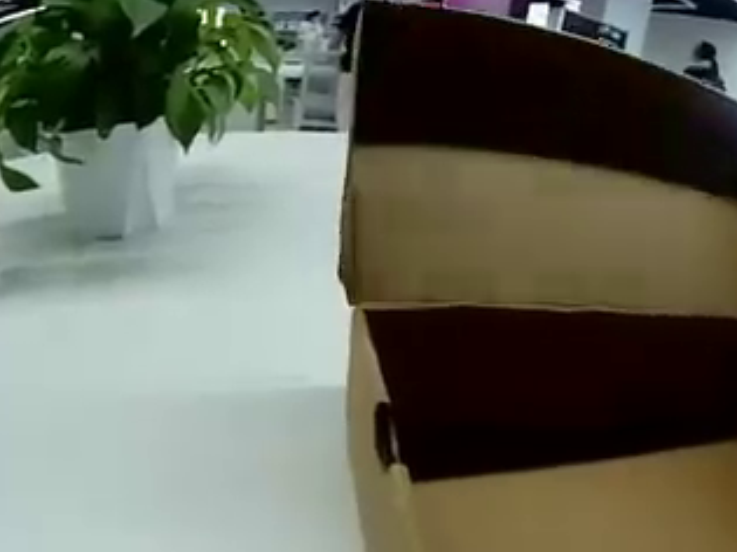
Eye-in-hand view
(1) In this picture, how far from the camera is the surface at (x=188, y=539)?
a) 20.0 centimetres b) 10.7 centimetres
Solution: a)
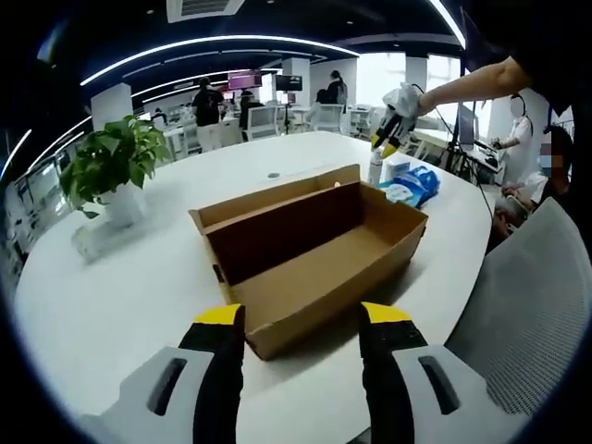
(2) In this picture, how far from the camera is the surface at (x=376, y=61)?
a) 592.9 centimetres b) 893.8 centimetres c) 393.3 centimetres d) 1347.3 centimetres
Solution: c)
